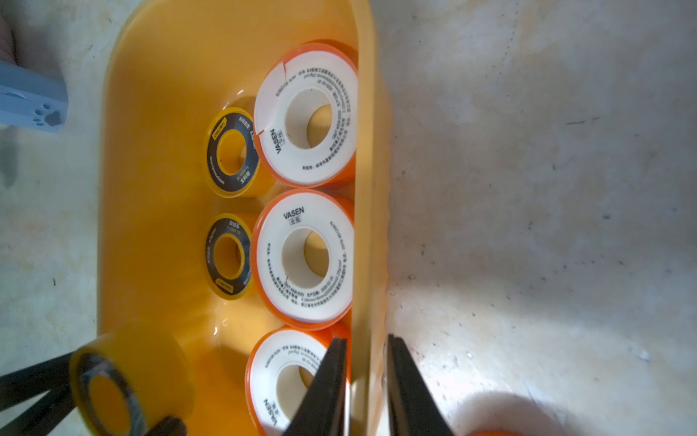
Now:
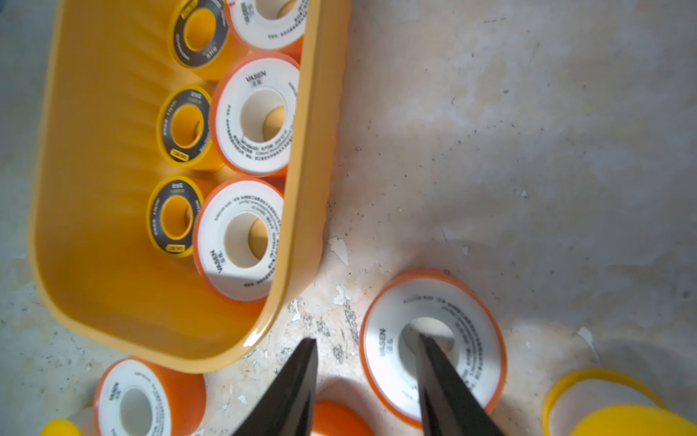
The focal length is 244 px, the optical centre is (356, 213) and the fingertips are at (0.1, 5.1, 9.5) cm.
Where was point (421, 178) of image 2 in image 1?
[494, 319]
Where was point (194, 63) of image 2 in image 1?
[228, 187]
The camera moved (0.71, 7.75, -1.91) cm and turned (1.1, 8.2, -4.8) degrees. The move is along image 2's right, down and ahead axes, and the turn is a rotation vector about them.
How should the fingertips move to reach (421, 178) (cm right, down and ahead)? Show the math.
Same point in image 1: (494, 319)
Lens distortion: small
With the camera's turn undone = (494, 319) rotated by (-1.1, -8.2, 4.8) degrees = (443, 327)
Disparity in y = 327 − 178 = 149 px
Pixels from centre = 327 − 213 = 114 px
Depth = (focal length × move down − pixels from centre × move ahead) ÷ disparity = (244 × 7.75 − 114 × (-1.91)) ÷ 149 = (1891 − (-217.74)) ÷ 149 = 2108.74 ÷ 149 = 14.2 cm
Right of the camera = (x − centre x) × depth ÷ focal length = (421 − 356) × 14.2 ÷ 244 = 3.8 cm
Down from the camera = (y − centre y) × depth ÷ focal length = (178 − 213) × 14.2 ÷ 244 = -2.0 cm
Offset = (right, down, depth) − fingertips = (3.8, -2.0, 14.2) − (0.1, 5.1, 9.5) = (3.7, -7.1, 4.7) cm
Between the fingers? no
